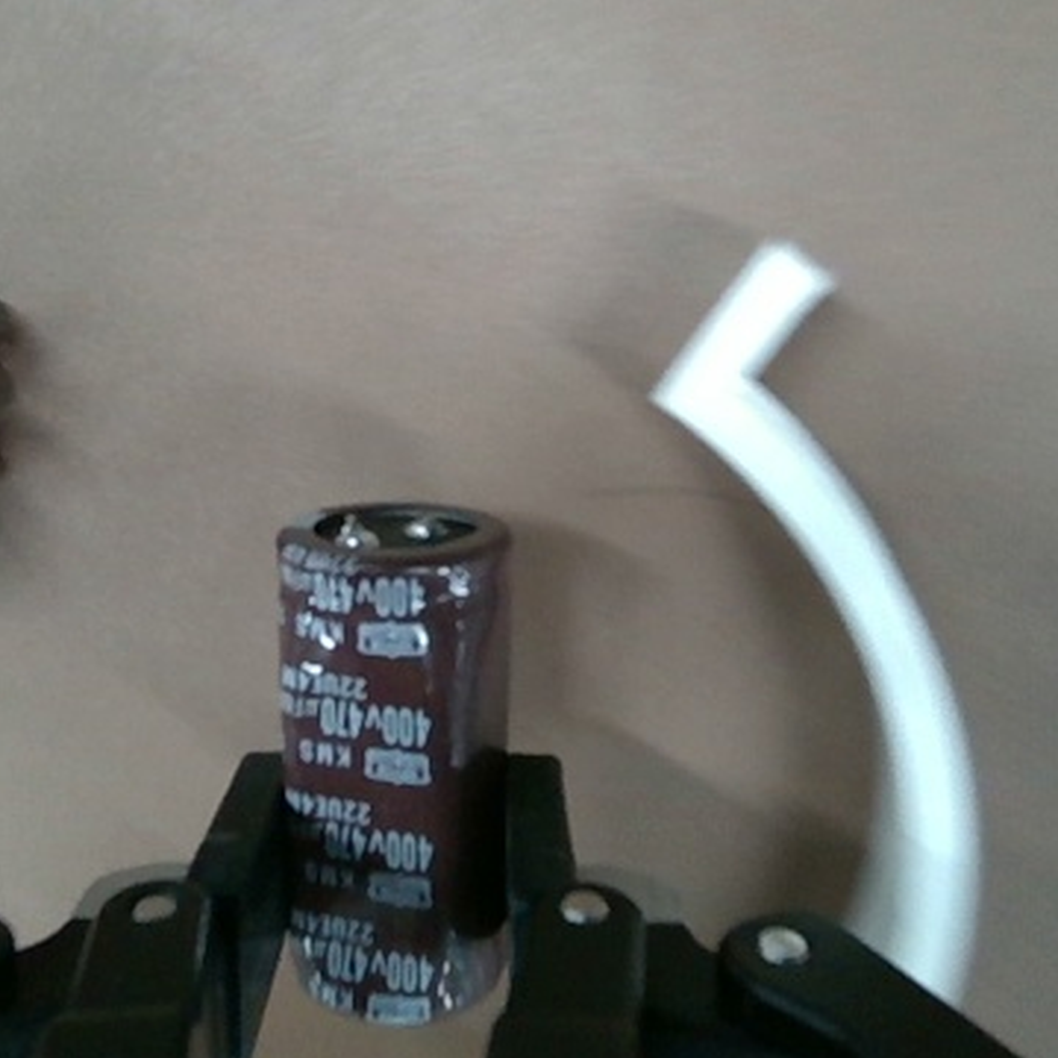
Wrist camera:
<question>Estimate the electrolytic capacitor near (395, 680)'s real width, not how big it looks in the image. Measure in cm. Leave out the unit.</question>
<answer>2.7</answer>
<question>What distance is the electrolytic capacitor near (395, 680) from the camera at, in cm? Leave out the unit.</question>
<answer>13.5</answer>
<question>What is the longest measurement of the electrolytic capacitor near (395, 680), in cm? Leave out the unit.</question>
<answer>6.4</answer>
